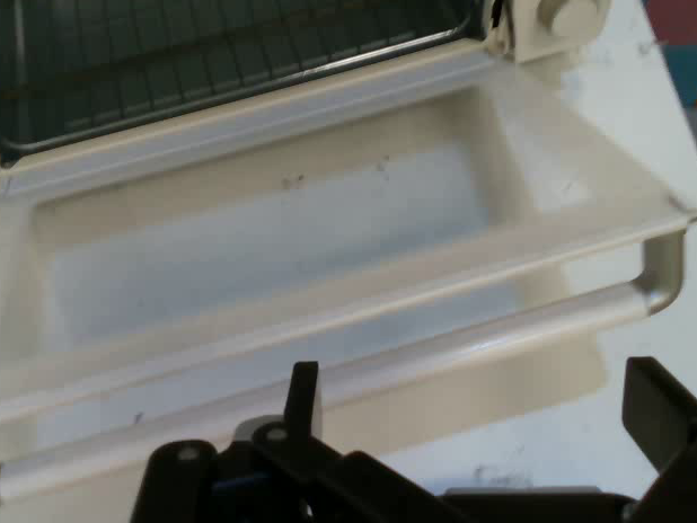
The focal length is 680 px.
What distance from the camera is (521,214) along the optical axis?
49.3cm

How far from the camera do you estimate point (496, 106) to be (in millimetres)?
533

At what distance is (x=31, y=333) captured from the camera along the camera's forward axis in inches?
19.18

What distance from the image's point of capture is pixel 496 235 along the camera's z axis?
0.332m

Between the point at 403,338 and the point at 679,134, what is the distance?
263mm

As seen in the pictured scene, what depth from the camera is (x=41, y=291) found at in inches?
19.86

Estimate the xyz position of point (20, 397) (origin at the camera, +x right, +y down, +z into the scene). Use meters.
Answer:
(-0.148, 0.061, 0.310)

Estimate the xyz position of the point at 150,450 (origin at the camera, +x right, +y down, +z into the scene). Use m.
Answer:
(-0.096, 0.092, 0.332)

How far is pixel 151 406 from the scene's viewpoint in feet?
1.481

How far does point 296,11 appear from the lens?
552 millimetres

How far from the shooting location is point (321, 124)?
0.488m

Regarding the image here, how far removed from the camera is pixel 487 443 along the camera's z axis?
418 millimetres

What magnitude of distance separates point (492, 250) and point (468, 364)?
2.25 inches

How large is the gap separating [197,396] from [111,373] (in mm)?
146

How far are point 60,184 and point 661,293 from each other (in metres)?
0.388

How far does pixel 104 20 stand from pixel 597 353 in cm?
46.4

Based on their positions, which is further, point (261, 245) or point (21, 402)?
point (261, 245)

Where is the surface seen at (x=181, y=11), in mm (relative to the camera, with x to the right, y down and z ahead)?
(-138, -207, 567)

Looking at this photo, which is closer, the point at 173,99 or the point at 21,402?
the point at 21,402

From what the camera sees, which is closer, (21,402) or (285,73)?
(21,402)

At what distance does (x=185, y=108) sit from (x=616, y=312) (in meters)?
0.337
